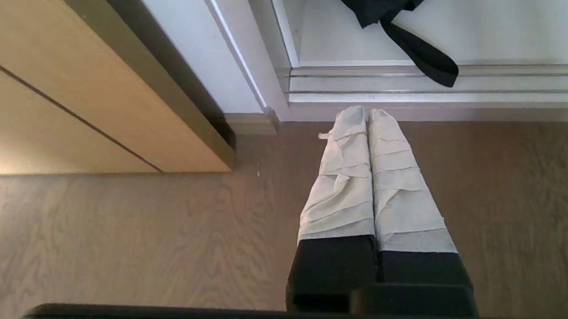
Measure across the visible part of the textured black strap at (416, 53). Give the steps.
Real span ≈ 16.9 cm
Endpoints: (386, 34), (456, 77)
Span in the image = √((456 − 386)² + (77 − 34)²) = 82 px
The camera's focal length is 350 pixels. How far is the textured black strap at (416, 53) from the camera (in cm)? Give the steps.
Depth = focal length × real span / span in the image = 350 × 16.9 / 82 = 72.1 cm
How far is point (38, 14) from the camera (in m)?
0.319
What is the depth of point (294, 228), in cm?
67.7
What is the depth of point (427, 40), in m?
0.751
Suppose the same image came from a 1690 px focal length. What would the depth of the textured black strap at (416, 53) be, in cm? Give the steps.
Depth = focal length × real span / span in the image = 1690 × 16.9 / 82 = 348.3 cm
